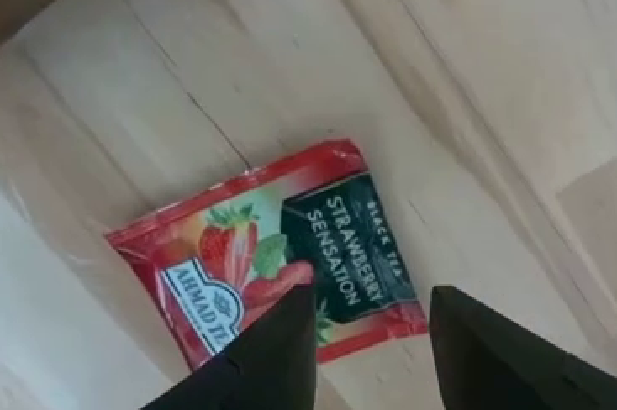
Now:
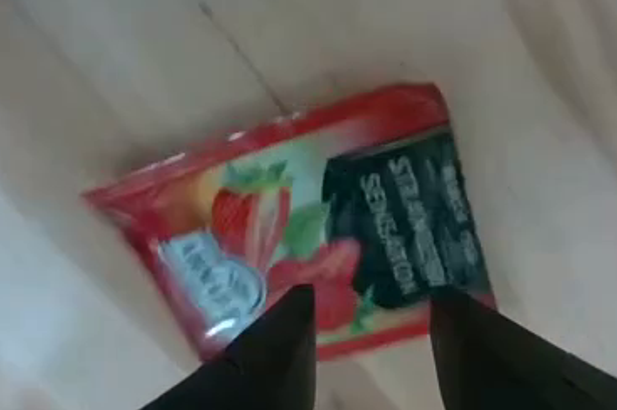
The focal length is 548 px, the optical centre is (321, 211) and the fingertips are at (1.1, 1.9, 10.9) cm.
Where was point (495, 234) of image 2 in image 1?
[413, 253]
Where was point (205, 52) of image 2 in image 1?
[192, 128]
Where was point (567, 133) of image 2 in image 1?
[453, 172]
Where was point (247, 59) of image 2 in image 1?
[221, 130]
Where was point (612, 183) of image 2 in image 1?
[495, 209]
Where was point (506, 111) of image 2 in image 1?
[407, 158]
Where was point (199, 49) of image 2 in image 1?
[188, 125]
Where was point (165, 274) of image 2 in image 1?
[165, 298]
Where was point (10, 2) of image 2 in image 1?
[59, 101]
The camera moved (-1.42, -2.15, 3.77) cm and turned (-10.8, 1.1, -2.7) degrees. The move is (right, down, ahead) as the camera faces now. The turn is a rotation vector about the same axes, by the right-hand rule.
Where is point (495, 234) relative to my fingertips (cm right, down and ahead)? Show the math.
In image 1: (413, 253)
Lens distortion: small
Corrected for the turn = (413, 253) rotated by (10.8, -1.1, 2.7) degrees = (403, 153)
Shift in x = 403 − 495 = -92 px
Pixels from centre = 403 − 321 = 82 px
Depth = (focal length × move right − pixels from centre × move ahead) ÷ shift = (548 × (-1.42) − 82 × 3.77) ÷ (-92) = (-778.16 − 309.14) ÷ (-92) = -1087.3 ÷ (-92) = 11.8 cm
Right of the camera = (x − centre x) × depth ÷ focal length = (495 − 321) × 11.8 ÷ 548 = 3.7 cm
Down from the camera = (y − centre y) × depth ÷ focal length = (234 − 211) × 11.8 ÷ 548 = 0.5 cm
Offset = (right, down, depth) − fingertips = (3.7, 0.5, 11.8) − (1.1, 1.9, 10.9) = (2.6, -1.4, 0.9) cm
Between the fingers? maybe
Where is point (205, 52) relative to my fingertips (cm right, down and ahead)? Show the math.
In image 1: (192, 128)
Lens distortion: small
Corrected for the turn = (192, 128) rotated by (10.8, -1.1, 2.7) degrees = (181, 10)
Shift in y = 10 − 52 = -42 px
Pixels from centre = 10 − 211 = -201 px
Depth = (focal length × move down − pixels from centre × move ahead) ÷ shift = (548 × (-2.15) − (-201) × 3.77) ÷ (-42) = (-1178.2 − (-757.77)) ÷ (-42) = -420.43 ÷ (-42) = 10.0 cm
Right of the camera = (x − centre x) × depth ÷ focal length = (205 − 321) × 10.0 ÷ 548 = -2.1 cm
Down from the camera = (y − centre y) × depth ÷ focal length = (52 − 211) × 10.0 ÷ 548 = -2.9 cm
Offset = (right, down, depth) − fingertips = (-2.1, -2.9, 10.0) − (1.1, 1.9, 10.9) = (-3.2, -4.8, -0.9) cm
Between the fingers? no
